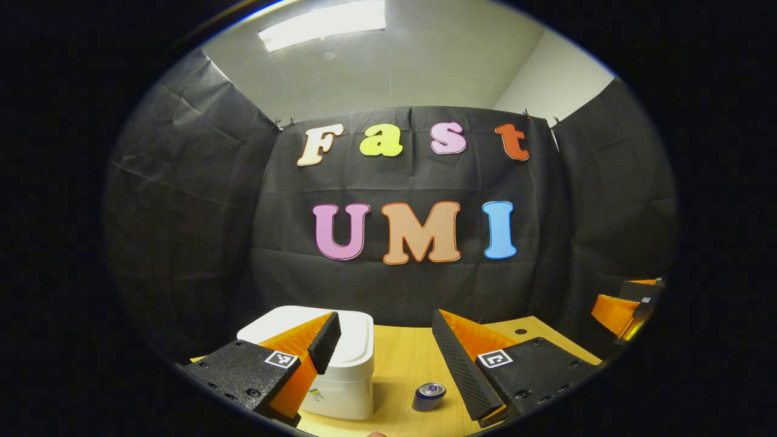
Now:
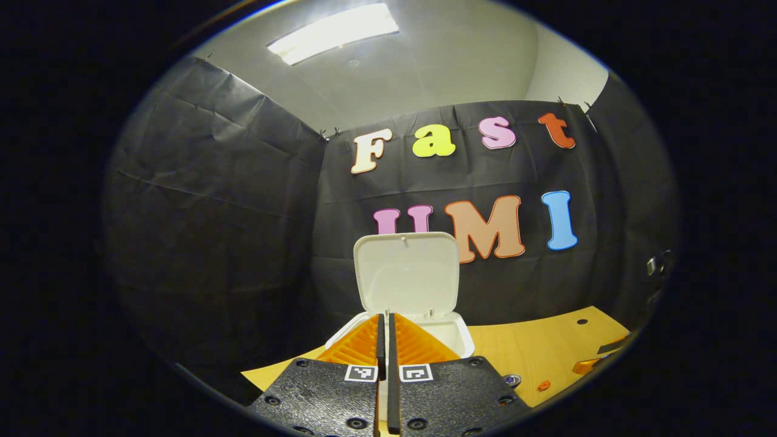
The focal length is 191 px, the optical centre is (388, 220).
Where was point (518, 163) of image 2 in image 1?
[464, 170]
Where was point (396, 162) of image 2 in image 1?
[341, 158]
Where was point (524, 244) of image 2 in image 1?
[460, 250]
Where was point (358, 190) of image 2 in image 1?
[301, 183]
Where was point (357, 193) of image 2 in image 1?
[300, 186]
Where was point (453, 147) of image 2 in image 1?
[400, 148]
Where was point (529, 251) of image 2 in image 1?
[464, 258]
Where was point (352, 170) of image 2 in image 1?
[298, 162]
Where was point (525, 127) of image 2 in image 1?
[479, 135]
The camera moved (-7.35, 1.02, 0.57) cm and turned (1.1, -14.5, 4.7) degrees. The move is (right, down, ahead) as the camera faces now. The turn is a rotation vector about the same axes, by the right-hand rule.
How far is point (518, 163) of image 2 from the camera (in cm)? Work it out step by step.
Same point in image 1: (464, 170)
Lens distortion: too large to triangulate
Depth ≈ 69.5 cm
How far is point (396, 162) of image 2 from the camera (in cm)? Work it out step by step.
Same point in image 1: (341, 158)
Lens distortion: too large to triangulate
Depth ≈ 97.7 cm
